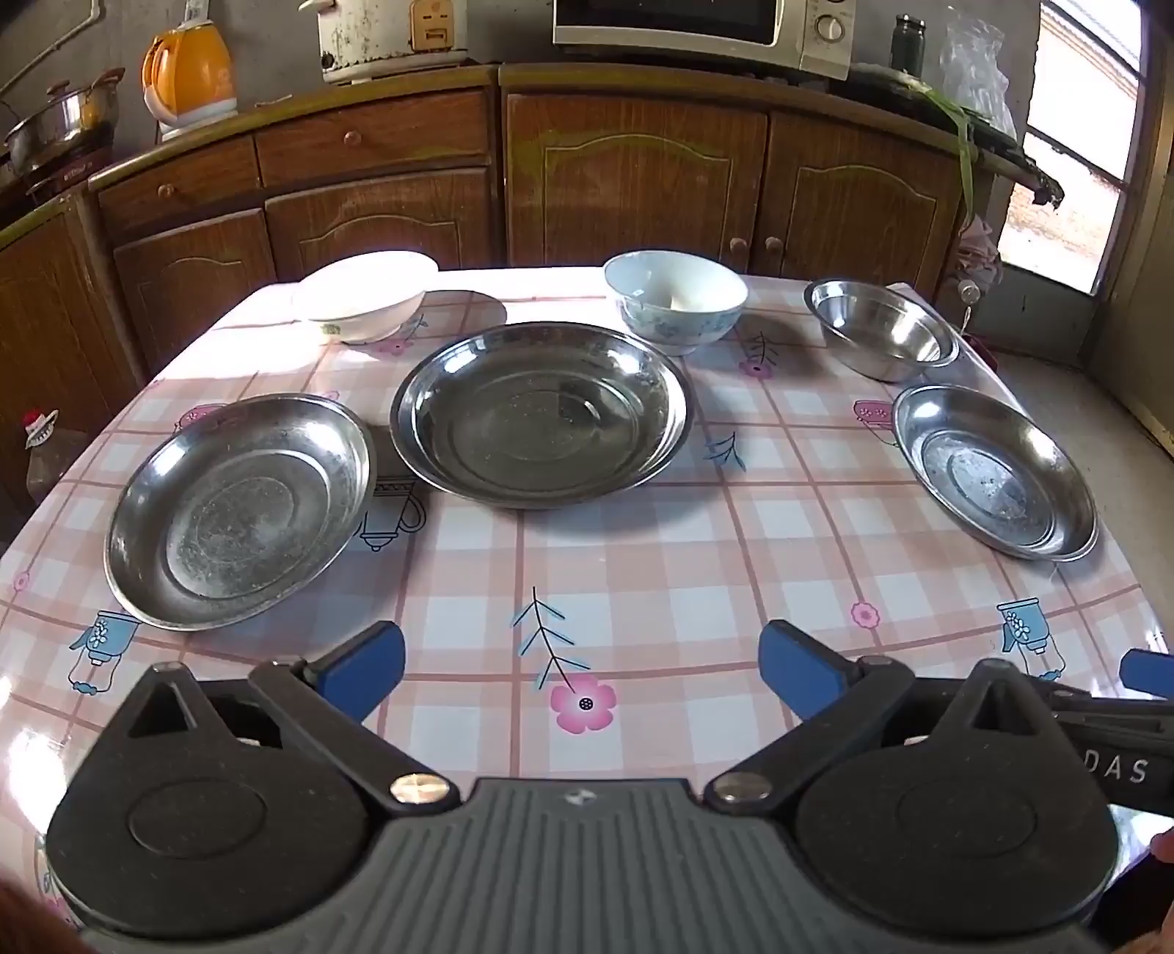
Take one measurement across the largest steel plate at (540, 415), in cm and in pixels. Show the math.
Real span ≈ 21.0 cm
Edge pixels: (389, 422), (692, 409)
Span in pixels = sqrt((692 - 389)^2 + (422 - 409)^2) = 303 px
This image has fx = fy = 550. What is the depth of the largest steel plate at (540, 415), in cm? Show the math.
Distance from the camera = focal length * real span / span in pixels = 550 * 21.0 / 303 = 38.1 cm
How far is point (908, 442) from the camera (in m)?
0.38
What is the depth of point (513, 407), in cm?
40.8
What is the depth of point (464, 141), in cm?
63.6
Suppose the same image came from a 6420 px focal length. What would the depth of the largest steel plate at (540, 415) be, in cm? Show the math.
Distance from the camera = focal length * real span / span in pixels = 6420 * 21.0 / 303 = 445.0 cm
